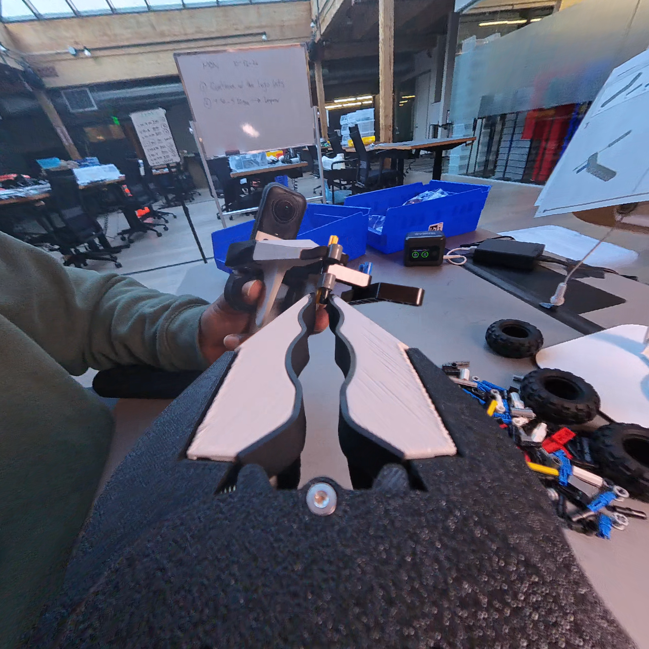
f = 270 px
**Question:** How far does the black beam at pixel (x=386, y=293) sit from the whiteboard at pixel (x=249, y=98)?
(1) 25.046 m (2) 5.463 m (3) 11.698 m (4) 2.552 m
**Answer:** 4

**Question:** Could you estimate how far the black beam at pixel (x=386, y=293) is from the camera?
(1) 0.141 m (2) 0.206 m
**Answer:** 1

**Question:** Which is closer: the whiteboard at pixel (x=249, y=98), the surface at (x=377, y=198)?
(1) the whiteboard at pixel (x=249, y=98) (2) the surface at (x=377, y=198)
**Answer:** 2

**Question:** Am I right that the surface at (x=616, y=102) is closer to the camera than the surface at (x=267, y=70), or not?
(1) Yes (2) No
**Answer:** 1

